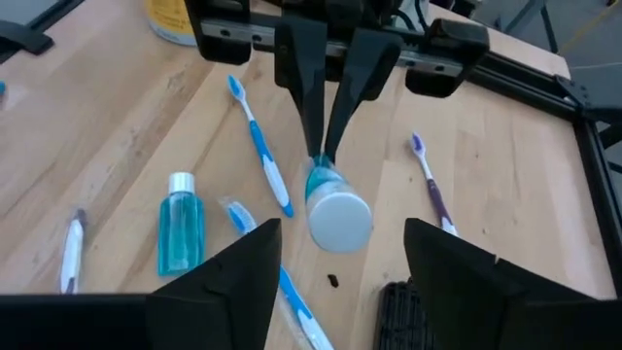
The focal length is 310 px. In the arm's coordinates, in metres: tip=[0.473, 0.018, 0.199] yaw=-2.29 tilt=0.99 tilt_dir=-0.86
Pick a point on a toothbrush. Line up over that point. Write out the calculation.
Toothbrush: pixel (270, 169)
Where the gripper would land: (343, 229)
Offset right in the image ≈ -0.018 m
Offset up in the image ≈ 0.145 m
Image right, in the arm's axes = (cos(yaw), sin(yaw)) = (cos(-2.29), sin(-2.29)) = (-0.659, -0.752)
Image up, in the arm's axes = (-sin(yaw), cos(yaw)) = (0.752, -0.659)
Move = offset right × image right + offset up × image up = -0.018 × (-0.659, -0.752) + 0.145 × (0.752, -0.659) = (0.121, -0.082) m
Target = tip + move = (0.473, 0.018) + (0.121, -0.082) = (0.594, -0.064) m
Distance to move = √(0.121² + (-0.082)²) = 0.146 m
Already lined up (within 0.02 m)? 0.146 ≥ 0.02, so no
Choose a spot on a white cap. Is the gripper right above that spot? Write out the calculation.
White cap: pixel (180, 179)
Where the gripper would land: (343, 229)
Offset right in the image ≈ -0.100 m
Offset up in the image ≈ 0.116 m
Image right, in the arm's axes = (cos(yaw), sin(yaw)) = (cos(-2.29), sin(-2.29)) = (-0.659, -0.752)
Image up, in the arm's axes = (-sin(yaw), cos(yaw)) = (0.752, -0.659)
Move = offset right × image right + offset up × image up = -0.100 × (-0.659, -0.752) + 0.116 × (0.752, -0.659) = (0.153, -0.001) m
Target = tip + move = (0.473, 0.018) + (0.153, -0.001) = (0.626, 0.017) m
Distance to move = √(0.153² + (-0.001)²) = 0.153 m
Lined up (within 0.02 m)? 0.153 ≥ 0.02, so no
